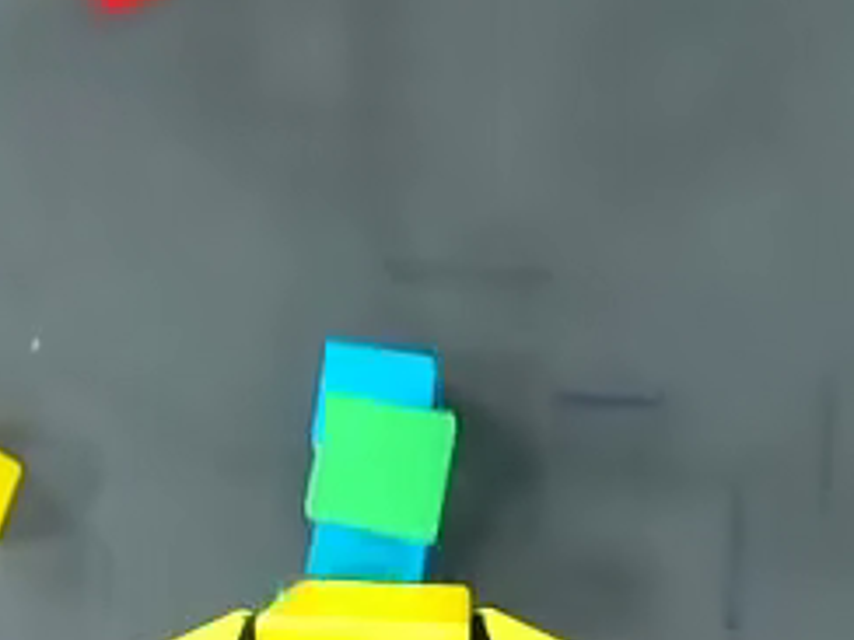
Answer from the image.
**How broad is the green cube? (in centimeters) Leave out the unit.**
3.0

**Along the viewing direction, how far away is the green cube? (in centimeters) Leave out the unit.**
16.6

